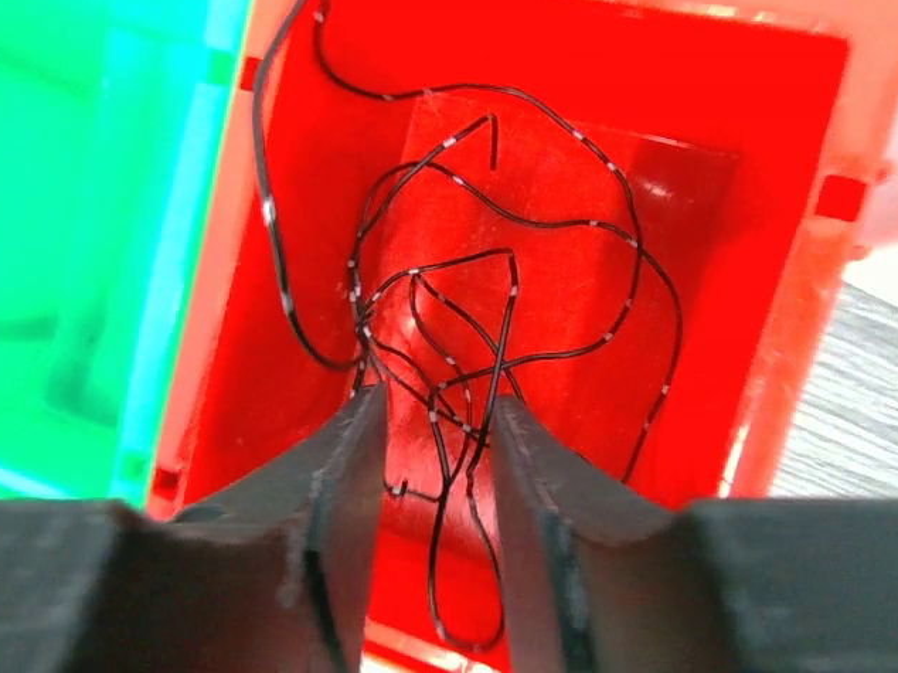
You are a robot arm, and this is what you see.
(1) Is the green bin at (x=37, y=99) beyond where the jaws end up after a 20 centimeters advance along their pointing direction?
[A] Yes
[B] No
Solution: B
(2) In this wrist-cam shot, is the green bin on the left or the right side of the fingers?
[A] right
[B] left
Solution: B
